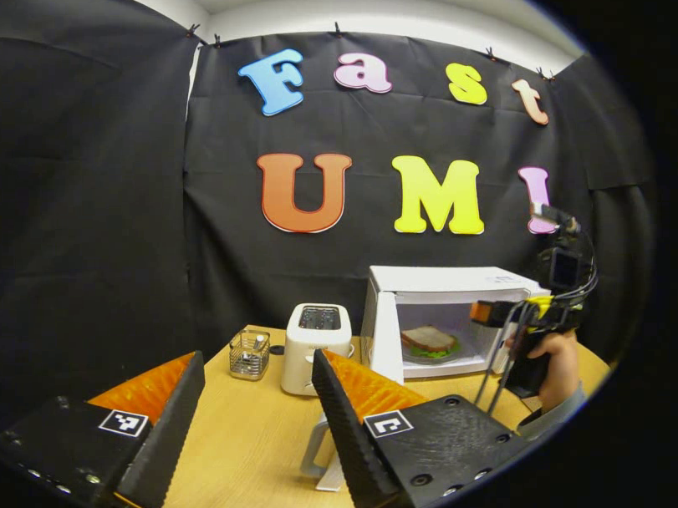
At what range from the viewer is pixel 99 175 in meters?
0.453

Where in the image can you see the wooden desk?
(244, 444)

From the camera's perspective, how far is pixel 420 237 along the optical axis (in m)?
0.836

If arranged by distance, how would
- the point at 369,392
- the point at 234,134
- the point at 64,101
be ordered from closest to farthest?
1. the point at 369,392
2. the point at 64,101
3. the point at 234,134

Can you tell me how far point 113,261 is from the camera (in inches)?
20.70

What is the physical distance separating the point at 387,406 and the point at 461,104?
1091mm

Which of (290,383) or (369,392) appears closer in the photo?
(369,392)

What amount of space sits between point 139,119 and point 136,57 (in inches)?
11.08

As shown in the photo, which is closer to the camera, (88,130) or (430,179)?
(88,130)

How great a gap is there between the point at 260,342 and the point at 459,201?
761 millimetres

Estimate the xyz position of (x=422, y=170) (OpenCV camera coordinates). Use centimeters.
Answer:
(29.0, -30.0, 81.7)

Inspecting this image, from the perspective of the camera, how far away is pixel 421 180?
0.821 meters

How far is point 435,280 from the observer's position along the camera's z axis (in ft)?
1.879

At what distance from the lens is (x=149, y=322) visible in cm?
64.8

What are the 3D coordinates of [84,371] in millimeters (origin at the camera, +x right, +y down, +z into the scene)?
(-649, 401, 410)

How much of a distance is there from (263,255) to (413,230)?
490 millimetres

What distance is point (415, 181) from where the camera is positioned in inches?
32.29

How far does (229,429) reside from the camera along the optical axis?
1.048ft
